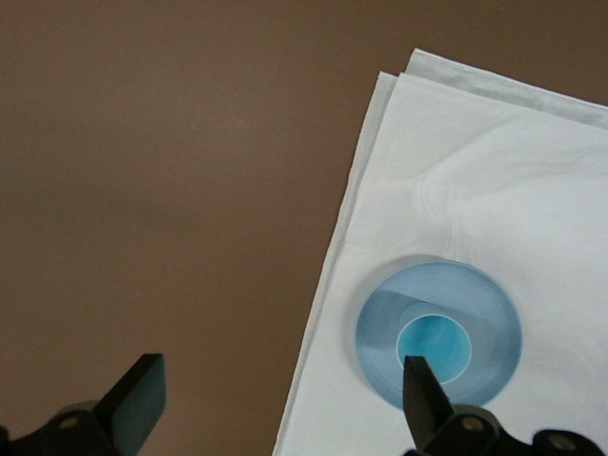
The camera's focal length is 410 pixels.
Question: Need the farther of the blue plate at (495, 310) and the spot at (412, 392) from the camera.
Answer: the blue plate at (495, 310)

